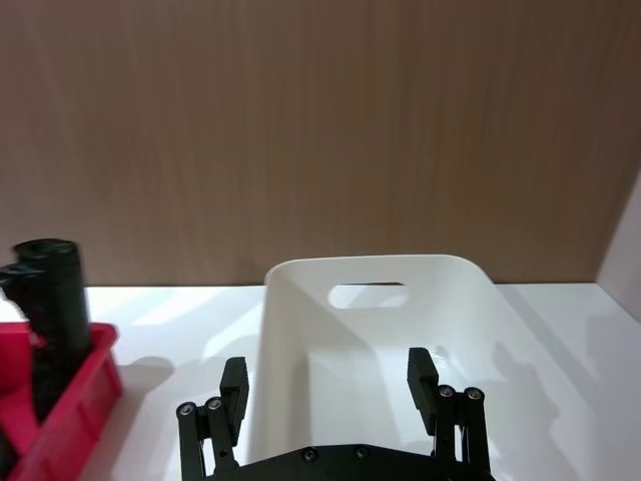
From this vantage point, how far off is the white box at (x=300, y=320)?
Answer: Approximately 40.0 centimeters
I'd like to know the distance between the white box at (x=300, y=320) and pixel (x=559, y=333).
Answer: Approximately 30.7 centimeters
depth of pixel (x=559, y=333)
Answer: Approximately 45.8 centimeters
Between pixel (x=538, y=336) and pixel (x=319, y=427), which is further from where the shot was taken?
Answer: Pixel (x=538, y=336)
